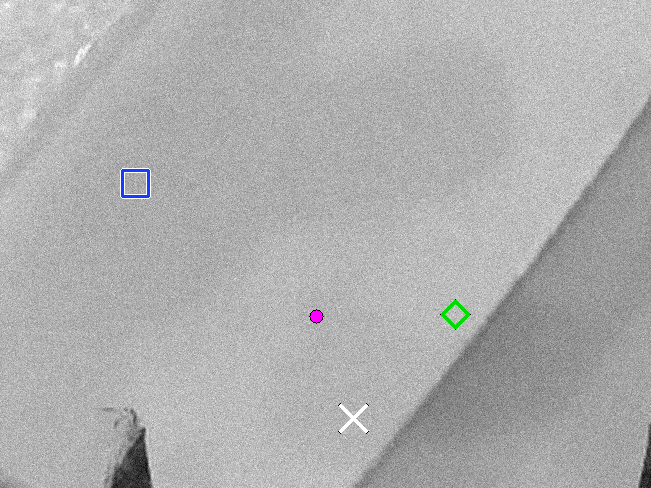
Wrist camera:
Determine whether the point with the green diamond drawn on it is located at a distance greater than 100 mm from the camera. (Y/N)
Y.
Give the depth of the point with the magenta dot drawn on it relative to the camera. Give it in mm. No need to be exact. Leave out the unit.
223
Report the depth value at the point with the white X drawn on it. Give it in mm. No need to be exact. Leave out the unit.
238
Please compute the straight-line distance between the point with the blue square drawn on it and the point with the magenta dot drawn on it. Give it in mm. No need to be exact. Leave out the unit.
60
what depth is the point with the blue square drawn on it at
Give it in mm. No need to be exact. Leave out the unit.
191
